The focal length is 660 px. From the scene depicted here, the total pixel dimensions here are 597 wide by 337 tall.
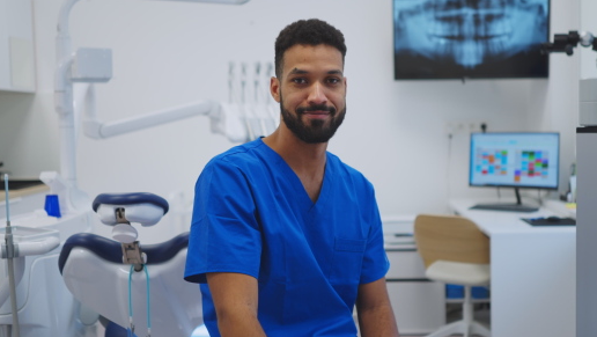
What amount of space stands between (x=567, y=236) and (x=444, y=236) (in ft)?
1.74

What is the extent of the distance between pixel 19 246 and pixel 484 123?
3004mm

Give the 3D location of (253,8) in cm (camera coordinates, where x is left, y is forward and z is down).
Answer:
(28, 413, -100)

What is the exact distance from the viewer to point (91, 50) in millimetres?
2231

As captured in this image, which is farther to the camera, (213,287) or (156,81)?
(156,81)

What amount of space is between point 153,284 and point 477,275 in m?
1.76

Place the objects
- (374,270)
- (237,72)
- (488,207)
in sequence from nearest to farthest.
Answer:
(374,270) < (488,207) < (237,72)

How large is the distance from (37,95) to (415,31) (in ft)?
7.97

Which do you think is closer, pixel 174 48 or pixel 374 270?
pixel 374 270

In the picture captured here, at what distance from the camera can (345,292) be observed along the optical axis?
1.50 metres

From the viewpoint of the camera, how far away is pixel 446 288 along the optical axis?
3.63 metres

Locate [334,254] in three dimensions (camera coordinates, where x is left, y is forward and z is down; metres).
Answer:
(-0.08, 1.48, 0.19)

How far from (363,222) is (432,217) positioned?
1.55m

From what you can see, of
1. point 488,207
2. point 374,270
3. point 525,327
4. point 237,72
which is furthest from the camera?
point 237,72

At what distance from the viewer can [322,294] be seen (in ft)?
4.64

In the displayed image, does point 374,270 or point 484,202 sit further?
point 484,202

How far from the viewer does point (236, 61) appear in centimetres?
413

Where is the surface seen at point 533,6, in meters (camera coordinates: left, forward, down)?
(-1.32, 3.66, -0.91)

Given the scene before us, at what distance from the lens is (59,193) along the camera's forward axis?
2.24 meters

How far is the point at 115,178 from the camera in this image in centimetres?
420

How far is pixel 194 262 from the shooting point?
4.36ft

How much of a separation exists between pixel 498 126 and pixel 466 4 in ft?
2.60

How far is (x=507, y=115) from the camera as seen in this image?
4038mm
